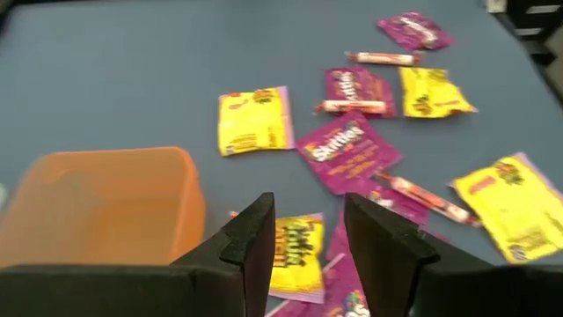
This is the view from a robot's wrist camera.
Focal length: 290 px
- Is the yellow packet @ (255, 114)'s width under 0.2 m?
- yes
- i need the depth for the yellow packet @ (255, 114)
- about 30.4 cm
